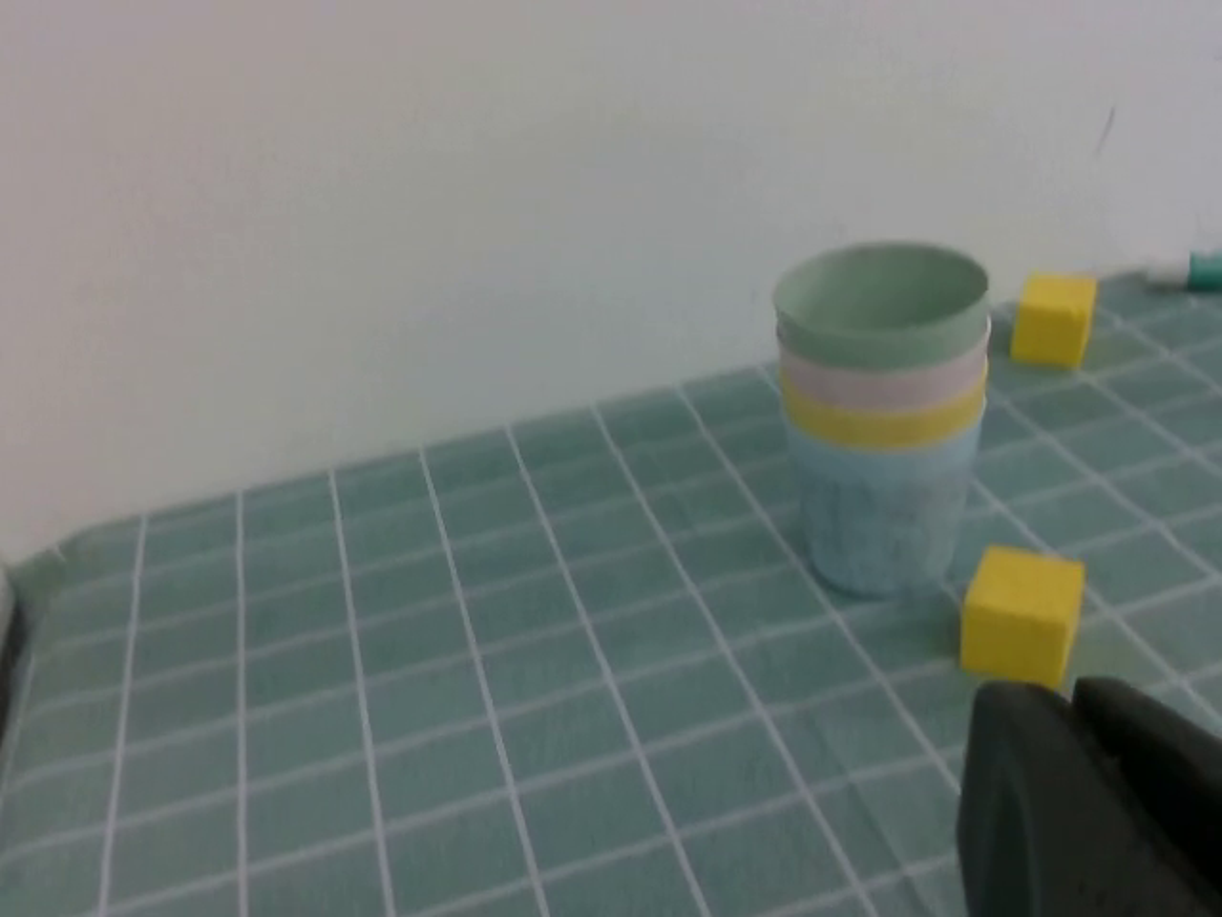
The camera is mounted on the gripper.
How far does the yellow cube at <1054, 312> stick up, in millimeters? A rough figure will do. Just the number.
36
